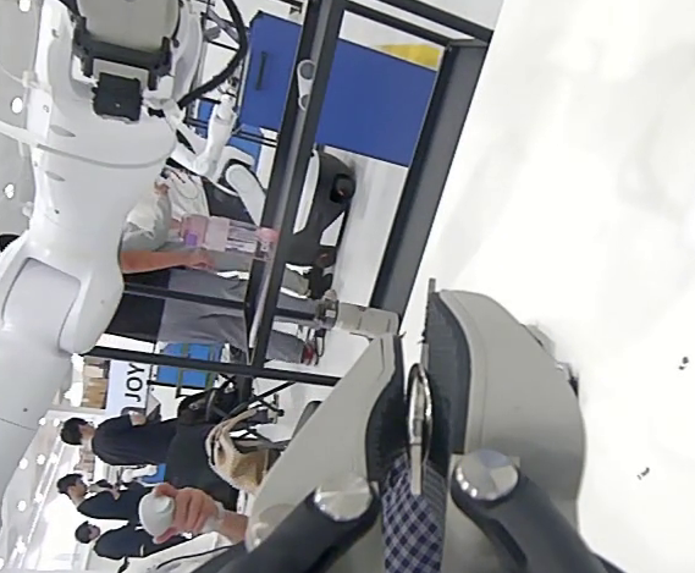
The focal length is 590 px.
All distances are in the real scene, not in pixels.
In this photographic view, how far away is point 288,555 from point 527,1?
71.8 cm

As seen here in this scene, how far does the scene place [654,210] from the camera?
0.415 meters

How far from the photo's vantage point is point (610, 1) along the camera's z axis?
0.514 m

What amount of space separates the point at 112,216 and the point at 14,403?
0.206 m

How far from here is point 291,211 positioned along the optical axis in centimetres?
113.0

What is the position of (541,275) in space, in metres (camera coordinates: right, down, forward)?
(0.181, -0.010, 0.543)

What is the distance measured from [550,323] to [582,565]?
0.475 meters

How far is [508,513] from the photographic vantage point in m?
0.075

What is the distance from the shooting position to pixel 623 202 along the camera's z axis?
1.481ft

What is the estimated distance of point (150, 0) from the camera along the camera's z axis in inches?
13.35

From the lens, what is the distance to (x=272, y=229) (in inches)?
49.69

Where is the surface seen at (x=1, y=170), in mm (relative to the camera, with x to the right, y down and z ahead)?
(-3295, -1085, 6093)

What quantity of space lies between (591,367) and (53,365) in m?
0.534

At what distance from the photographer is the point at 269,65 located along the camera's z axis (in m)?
2.080

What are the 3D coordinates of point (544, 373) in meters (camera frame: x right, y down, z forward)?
(0.033, 0.015, 0.097)

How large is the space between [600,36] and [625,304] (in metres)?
0.260

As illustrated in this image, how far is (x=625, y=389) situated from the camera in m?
0.409

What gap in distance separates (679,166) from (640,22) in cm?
15.0
